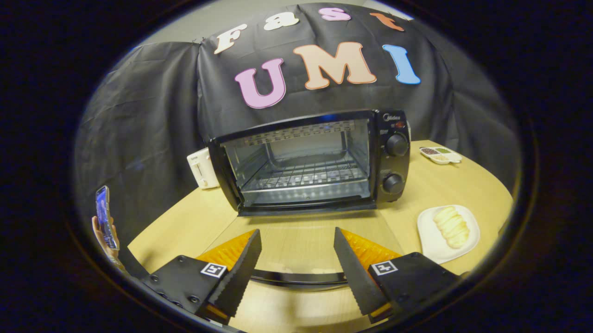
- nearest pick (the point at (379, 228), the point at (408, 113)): The point at (379, 228).
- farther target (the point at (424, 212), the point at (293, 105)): The point at (293, 105).
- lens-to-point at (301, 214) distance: 0.274 m.
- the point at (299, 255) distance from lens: 0.197 m.
